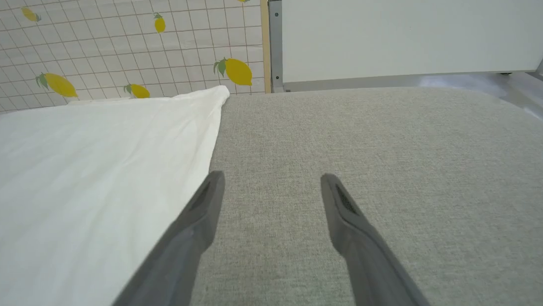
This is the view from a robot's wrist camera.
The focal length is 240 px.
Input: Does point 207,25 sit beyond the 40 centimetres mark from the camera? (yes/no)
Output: yes
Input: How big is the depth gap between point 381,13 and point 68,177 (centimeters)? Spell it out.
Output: sixty-seven centimetres
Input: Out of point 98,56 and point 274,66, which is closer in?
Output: point 98,56
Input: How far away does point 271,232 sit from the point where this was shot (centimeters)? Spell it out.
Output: fourteen centimetres
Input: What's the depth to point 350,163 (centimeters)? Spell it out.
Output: eighteen centimetres
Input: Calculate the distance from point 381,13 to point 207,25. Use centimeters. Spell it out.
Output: sixty centimetres
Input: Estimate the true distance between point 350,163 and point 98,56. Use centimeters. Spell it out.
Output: eighty-six centimetres
